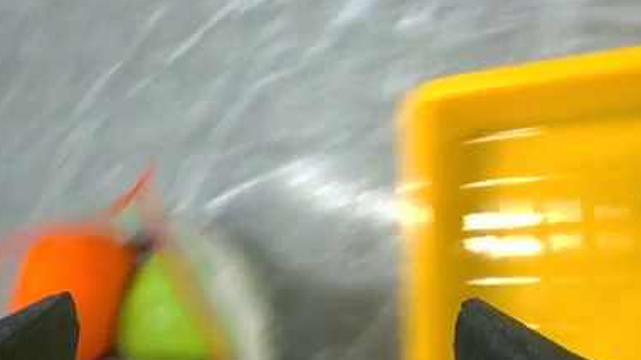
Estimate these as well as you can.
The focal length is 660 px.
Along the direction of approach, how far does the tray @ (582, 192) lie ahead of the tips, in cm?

17 cm

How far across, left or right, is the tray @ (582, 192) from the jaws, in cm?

17 cm right

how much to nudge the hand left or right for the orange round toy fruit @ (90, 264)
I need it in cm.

9 cm left

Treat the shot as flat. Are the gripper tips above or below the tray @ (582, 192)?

below

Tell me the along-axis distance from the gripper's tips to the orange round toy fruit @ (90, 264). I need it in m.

0.12 m

